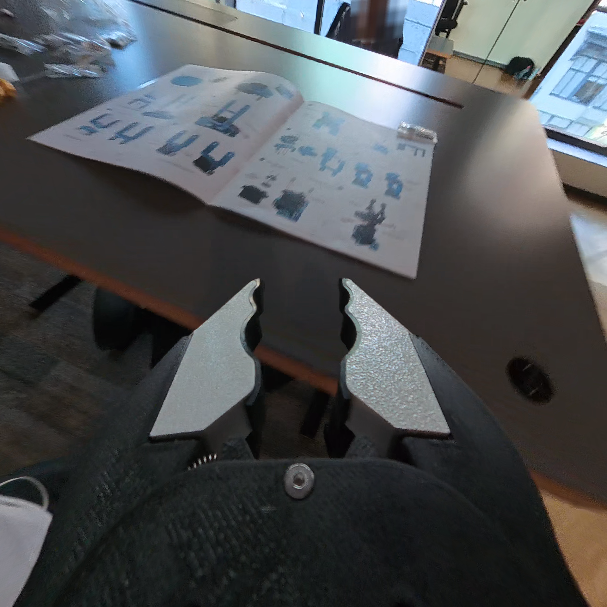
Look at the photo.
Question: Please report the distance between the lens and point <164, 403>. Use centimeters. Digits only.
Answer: 6.9

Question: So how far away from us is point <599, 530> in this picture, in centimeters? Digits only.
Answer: 115.1

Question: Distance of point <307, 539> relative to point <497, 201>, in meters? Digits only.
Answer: 0.409

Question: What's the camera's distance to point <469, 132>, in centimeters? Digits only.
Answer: 42.2

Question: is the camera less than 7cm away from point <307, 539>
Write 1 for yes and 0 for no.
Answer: 1

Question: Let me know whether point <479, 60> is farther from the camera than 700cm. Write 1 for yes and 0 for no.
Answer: 0

